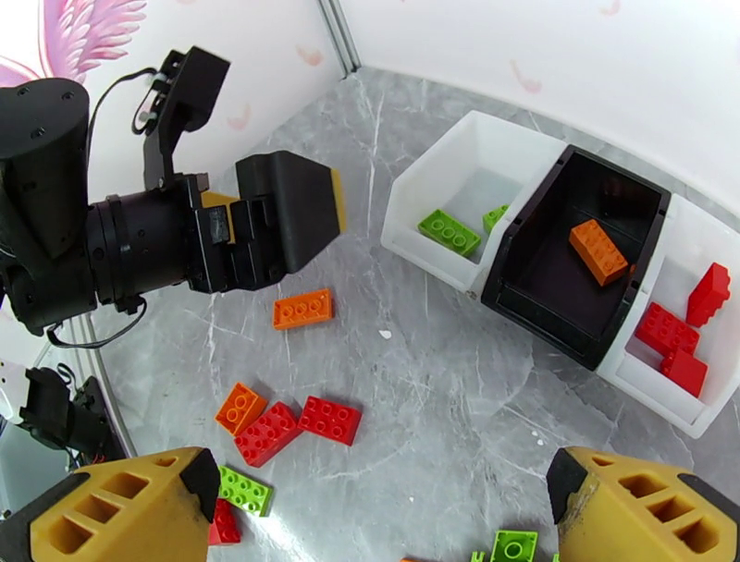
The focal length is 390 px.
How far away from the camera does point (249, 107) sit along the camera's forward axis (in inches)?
25.97

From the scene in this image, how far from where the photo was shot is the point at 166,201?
17.9 centimetres

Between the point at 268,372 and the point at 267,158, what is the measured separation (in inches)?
10.38

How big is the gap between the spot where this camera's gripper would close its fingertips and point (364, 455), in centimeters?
24.5

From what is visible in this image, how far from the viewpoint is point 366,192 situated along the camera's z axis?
0.48 metres

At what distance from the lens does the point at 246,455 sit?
31.7cm

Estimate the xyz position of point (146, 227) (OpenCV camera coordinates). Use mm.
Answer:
(-118, -28, 168)

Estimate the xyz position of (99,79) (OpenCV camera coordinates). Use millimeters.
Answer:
(-452, -330, 419)

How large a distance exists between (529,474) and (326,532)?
0.588 feet

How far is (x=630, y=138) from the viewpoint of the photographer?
41.8 centimetres

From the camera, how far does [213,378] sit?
15.54 inches

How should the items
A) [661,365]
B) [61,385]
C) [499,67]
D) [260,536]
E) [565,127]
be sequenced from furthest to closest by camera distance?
[499,67] → [565,127] → [61,385] → [260,536] → [661,365]

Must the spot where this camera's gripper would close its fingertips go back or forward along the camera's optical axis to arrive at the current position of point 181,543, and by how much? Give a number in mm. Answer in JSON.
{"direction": "back", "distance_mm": 25}

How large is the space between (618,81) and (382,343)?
441 millimetres

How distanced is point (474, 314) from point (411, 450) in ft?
0.45

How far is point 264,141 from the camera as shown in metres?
0.63

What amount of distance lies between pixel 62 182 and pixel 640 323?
413 millimetres

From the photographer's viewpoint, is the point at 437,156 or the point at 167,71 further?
the point at 437,156

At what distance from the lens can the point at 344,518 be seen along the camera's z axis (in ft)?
0.93

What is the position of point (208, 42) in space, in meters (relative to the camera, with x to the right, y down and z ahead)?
(-0.300, -0.423, 0.523)

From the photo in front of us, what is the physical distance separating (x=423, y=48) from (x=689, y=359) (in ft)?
2.03

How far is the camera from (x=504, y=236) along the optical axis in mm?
302

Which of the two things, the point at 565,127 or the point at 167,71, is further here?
the point at 565,127

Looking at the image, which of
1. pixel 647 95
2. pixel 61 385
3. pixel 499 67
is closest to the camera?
pixel 61 385

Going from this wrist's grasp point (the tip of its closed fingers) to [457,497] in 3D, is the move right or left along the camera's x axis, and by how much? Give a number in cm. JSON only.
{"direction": "right", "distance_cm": 6.1}

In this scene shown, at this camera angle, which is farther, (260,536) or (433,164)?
(433,164)

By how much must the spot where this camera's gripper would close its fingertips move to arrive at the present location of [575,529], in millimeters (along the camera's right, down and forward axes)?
(46, 11, -20)
